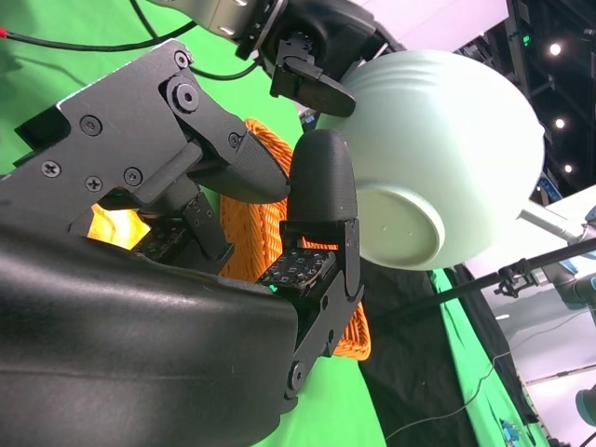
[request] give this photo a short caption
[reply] robot grippers with a pale bowl
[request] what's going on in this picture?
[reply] black robot grippers are by a pale green bowl, with an orange woven basket and a bright green surface behind them.
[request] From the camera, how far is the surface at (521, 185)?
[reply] approximately 267 mm
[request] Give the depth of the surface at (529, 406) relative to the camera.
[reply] approximately 1123 mm
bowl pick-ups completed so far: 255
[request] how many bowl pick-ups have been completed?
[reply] 255 pick-ups
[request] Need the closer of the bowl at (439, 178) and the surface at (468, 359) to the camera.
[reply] the bowl at (439, 178)
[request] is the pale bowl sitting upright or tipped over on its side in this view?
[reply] it's tipped on its side in this view, with its base facing the camera.
